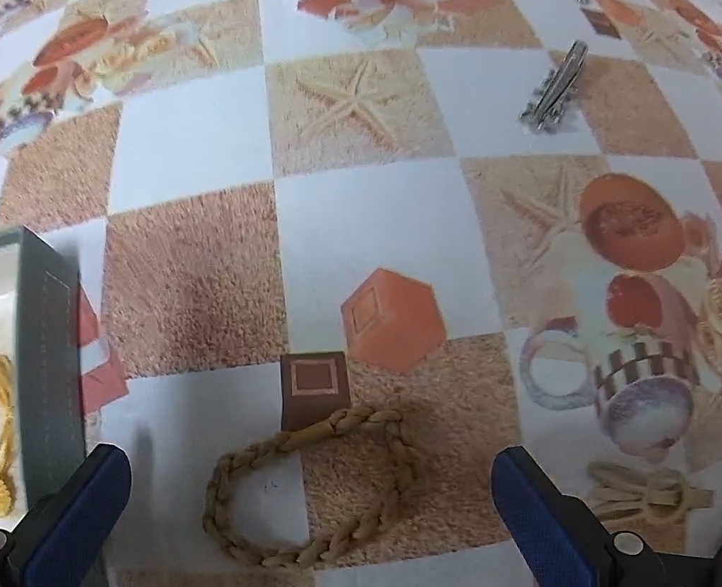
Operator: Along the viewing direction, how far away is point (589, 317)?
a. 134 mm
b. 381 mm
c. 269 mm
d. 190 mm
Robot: a
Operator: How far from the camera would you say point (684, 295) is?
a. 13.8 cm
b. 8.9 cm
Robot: a
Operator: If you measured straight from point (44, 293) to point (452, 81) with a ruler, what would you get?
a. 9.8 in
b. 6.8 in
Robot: b
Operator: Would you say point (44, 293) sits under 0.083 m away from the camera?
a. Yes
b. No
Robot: b
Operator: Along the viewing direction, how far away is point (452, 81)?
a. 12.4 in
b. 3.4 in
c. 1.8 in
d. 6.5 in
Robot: d
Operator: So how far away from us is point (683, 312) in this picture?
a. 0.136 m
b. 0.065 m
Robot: a
